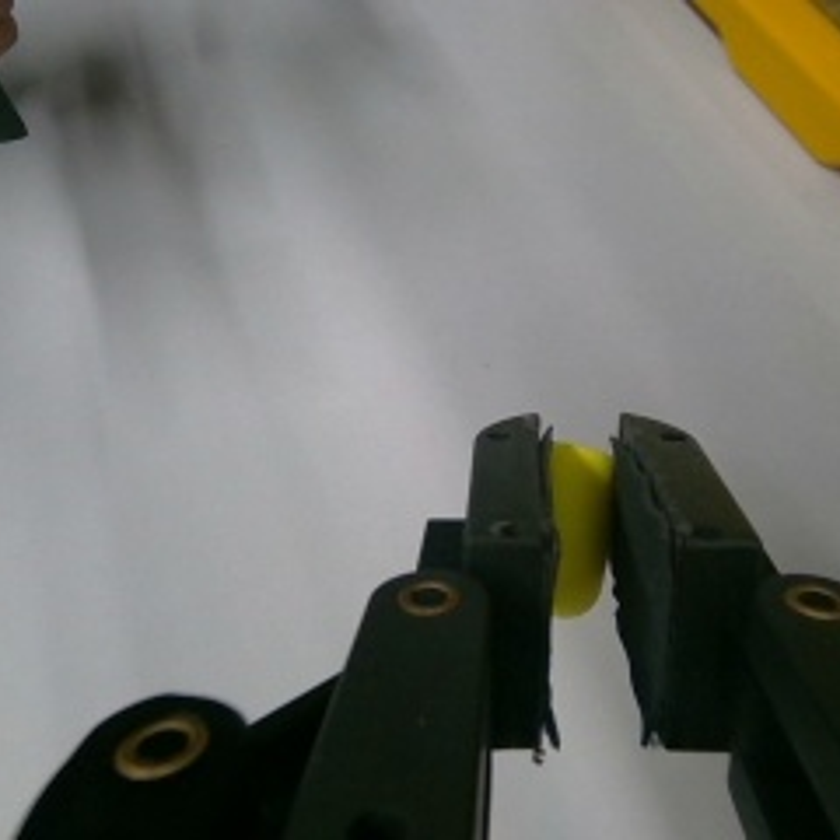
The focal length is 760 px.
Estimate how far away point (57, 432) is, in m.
0.224
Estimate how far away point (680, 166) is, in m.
0.222
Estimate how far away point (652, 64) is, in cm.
24.1
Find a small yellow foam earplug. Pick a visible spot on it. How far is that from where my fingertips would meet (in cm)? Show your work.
Where the fingertips would meet: at (563, 464), depth ≈ 11.2 cm
Small yellow foam earplug: at (579, 463), depth ≈ 9.3 cm
Ahead = object depth − fingertip depth = 9.3 − 11.2 = -1.9 cm
Right of the fingertips ≈ 0.0 cm
Down from the fingertips ≈ -0.1 cm
Total distance = √(ahead² + right² + down²) = √((-1.9)² + 0.0² + (-0.1)²) = 1.9 cm
